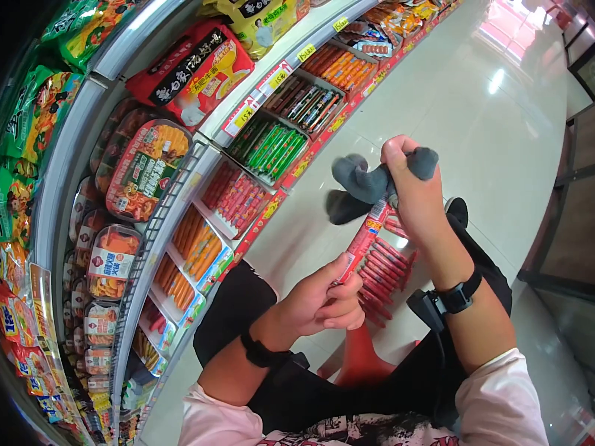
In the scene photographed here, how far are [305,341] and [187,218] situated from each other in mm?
681

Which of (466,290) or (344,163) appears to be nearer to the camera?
(466,290)

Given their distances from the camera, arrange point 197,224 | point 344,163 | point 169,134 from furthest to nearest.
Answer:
point 197,224 > point 169,134 > point 344,163

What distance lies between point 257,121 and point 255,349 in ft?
2.294

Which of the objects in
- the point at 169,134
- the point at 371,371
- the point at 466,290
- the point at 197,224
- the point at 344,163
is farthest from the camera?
the point at 197,224

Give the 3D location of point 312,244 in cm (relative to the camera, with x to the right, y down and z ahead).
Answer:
(5.8, 8.6, 90.9)

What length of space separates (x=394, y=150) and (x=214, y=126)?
0.358 m

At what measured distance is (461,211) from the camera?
0.733m

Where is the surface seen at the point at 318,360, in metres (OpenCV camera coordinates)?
(0.082, 0.600, 0.869)

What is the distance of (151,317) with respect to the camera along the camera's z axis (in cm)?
90.1

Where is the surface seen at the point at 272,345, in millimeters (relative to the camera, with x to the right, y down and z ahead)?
(-40, 176, 297)

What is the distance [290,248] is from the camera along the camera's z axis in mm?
937

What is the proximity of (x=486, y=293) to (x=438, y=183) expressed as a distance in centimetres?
16.8

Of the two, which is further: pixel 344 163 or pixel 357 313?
pixel 344 163

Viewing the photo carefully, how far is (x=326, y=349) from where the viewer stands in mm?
866

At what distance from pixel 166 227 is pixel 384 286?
0.760 metres

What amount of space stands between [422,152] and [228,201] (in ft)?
2.291

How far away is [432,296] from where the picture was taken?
261 mm

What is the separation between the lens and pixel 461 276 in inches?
8.91

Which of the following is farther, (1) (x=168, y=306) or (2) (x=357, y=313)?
(1) (x=168, y=306)

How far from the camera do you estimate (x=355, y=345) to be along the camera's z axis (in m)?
0.662

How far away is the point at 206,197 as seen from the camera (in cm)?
80.7

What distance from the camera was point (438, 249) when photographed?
0.229 m
